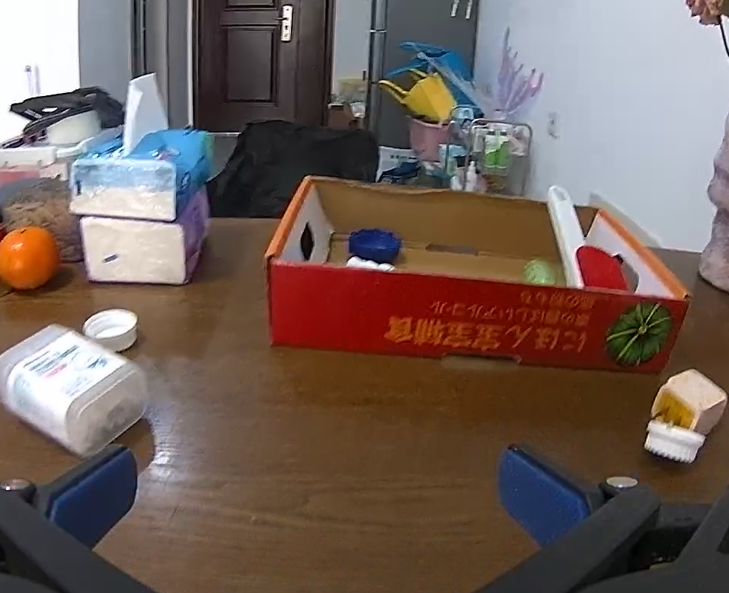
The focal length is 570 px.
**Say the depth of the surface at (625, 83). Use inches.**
53.2 in.

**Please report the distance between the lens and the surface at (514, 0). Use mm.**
2180 mm.

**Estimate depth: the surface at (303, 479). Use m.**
0.304 m.

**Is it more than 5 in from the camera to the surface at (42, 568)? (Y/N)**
N.

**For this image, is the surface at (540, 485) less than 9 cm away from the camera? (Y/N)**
N.

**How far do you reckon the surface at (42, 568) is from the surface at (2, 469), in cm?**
27.6 cm.

